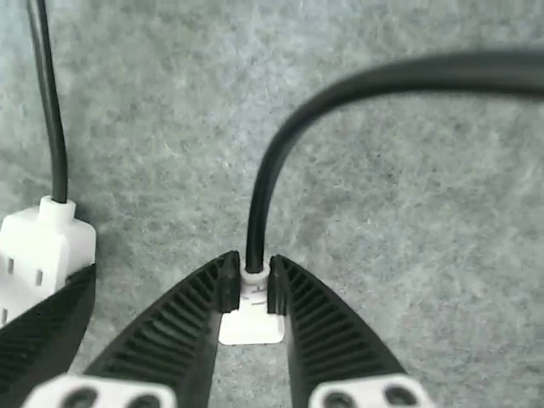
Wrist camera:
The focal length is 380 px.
Question: How far off is pixel (146, 44) from the small white two-prong plug at (251, 321) (centimeters)? A rough figure will do. Leave out the unit.
Answer: 11

Question: Please tell me the depth of pixel (512, 302) as seen from the camera. Report lengths in centimeters. A rough figure will do. Leave out the unit.
Answer: 16

Question: As seen in the photo, which lies farther from the camera: pixel (146, 44) or pixel (364, 300)?
Answer: pixel (364, 300)

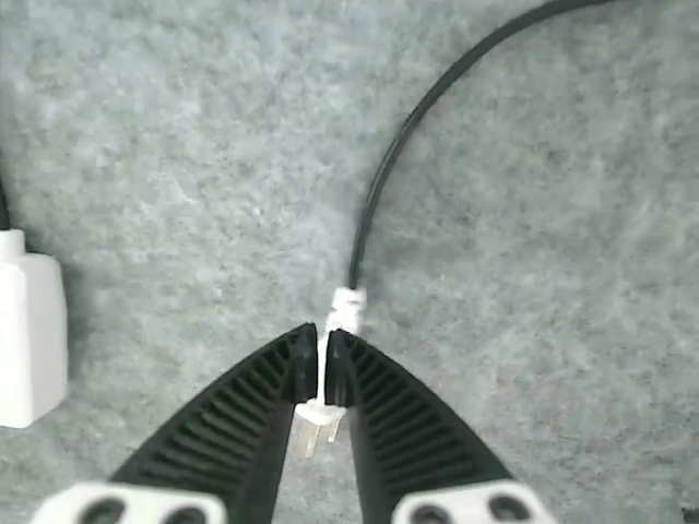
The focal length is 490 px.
Question: How far off is the white outlet block at (27, 337) from the white two-prong plug at (344, 311) (centimeters)? A rough figure will do. Leave out the unit.
Answer: 10

Question: Please tell me the depth of the white two-prong plug at (344, 311) as seen from the camera. Report lengths in centimeters. A rough figure will do. Leave out the unit.
Answer: 16

